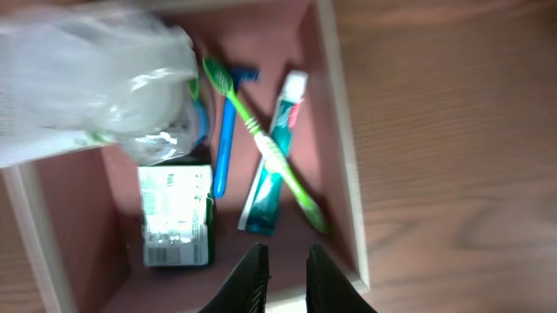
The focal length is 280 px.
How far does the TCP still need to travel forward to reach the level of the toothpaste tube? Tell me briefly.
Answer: 13.5 cm from the fingertips.
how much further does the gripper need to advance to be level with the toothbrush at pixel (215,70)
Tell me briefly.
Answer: 15.4 cm or so.
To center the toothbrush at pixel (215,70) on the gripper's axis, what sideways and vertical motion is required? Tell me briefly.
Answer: Go 5.0 cm to the left and 3.6 cm up.
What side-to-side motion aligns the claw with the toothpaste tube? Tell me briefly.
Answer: Something like 1.8 cm to the left.
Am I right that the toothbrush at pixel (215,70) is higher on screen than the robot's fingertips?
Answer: Yes.
